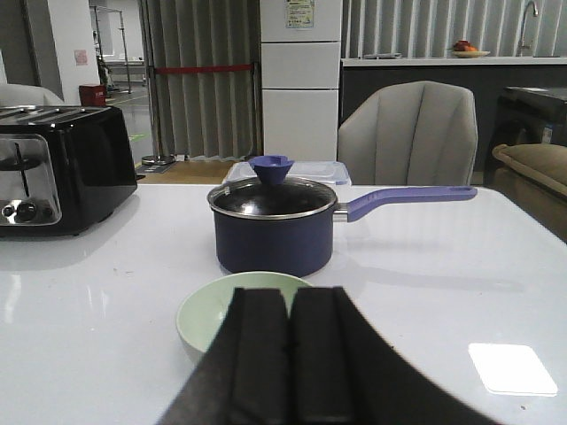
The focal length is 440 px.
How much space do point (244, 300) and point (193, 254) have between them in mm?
534

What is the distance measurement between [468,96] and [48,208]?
1.30 meters

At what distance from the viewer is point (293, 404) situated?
0.08m

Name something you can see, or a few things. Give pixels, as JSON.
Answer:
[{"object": "lidded box", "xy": [317, 172]}]

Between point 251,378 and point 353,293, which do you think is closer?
point 251,378

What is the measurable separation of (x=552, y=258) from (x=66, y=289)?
64.5 cm

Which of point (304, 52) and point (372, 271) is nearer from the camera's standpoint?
point (372, 271)

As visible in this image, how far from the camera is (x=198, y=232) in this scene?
27.70 inches

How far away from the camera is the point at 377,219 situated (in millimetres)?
756

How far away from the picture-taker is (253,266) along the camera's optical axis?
54.0cm

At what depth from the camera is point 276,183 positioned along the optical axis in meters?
0.58

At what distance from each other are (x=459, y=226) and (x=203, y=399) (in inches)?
28.35

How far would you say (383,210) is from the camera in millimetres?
797

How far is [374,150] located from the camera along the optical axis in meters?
1.62

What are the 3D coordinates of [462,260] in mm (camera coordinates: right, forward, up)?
(252, 607, -81)

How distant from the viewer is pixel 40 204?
64.8cm

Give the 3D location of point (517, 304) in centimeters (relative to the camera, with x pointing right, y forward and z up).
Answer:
(27.2, 50.4, -11.7)

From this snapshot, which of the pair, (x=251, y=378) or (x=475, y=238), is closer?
(x=251, y=378)
